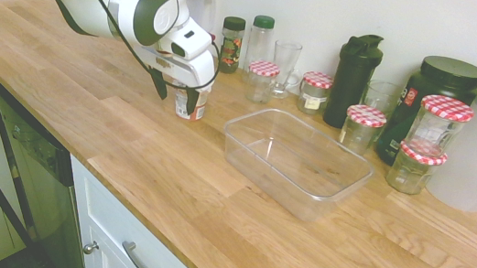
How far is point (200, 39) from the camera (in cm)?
64.6
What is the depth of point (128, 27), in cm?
53.8
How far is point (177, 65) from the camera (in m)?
0.704
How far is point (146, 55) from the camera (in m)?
0.755
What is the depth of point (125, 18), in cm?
53.1
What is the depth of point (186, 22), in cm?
64.7
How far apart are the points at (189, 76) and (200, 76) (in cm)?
3.4
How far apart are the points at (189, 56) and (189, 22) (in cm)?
7.2
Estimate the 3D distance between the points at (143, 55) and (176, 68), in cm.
9.8
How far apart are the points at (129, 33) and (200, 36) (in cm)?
15.7
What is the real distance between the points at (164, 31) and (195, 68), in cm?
11.1
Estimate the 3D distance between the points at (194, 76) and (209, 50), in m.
0.054
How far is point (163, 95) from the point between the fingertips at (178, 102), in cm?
4.1
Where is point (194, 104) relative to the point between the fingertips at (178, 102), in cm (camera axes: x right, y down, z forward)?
3.7, 1.0, -3.9
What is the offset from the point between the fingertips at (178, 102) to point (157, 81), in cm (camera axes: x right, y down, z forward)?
-4.7, -4.4, -1.9
